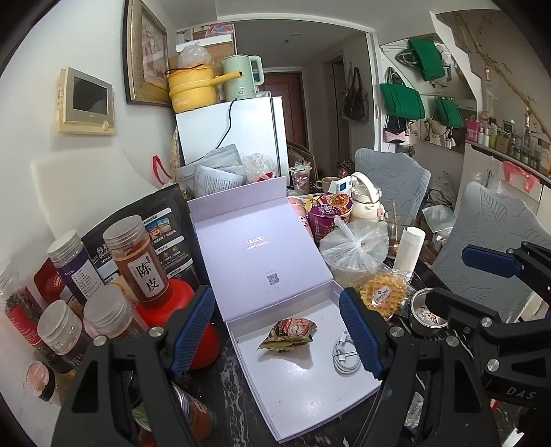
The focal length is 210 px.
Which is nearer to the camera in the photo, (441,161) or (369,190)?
(369,190)

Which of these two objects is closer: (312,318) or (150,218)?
(150,218)

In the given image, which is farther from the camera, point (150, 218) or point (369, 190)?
point (369, 190)

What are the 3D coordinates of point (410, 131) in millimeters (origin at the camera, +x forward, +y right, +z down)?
(1561, 1315, -985)

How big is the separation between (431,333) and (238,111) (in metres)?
1.039

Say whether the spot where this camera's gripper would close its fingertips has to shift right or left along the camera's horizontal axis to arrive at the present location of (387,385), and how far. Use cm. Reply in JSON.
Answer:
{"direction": "right", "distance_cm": 3.6}

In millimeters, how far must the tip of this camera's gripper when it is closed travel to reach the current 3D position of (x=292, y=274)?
269

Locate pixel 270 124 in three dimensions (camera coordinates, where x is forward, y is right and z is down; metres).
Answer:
(0.915, -0.020, -0.514)

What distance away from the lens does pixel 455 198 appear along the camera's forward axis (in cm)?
138.9

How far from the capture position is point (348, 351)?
310 millimetres

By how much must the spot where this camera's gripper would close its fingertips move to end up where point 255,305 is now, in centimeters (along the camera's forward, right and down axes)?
(22.4, -3.2, 9.3)

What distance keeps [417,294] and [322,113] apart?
3.277 meters

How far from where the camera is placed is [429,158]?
67.58 inches

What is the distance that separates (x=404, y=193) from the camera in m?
0.640

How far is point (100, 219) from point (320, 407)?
21.36 inches

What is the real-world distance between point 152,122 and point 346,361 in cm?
101.1

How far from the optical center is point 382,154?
0.798 m

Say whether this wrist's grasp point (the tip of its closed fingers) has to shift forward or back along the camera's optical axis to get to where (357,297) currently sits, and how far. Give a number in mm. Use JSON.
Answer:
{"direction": "back", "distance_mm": 29}

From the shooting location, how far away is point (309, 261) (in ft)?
1.351

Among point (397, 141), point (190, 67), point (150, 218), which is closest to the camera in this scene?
point (150, 218)

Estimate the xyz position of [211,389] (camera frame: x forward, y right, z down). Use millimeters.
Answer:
(272, -106, 264)

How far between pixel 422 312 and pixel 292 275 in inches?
11.22

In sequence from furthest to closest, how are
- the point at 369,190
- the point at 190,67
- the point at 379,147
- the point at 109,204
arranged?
the point at 379,147 → the point at 190,67 → the point at 369,190 → the point at 109,204

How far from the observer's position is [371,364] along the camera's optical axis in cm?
6.4

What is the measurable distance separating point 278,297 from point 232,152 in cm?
40.3

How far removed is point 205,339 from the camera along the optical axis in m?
0.299

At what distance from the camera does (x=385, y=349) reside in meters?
0.064
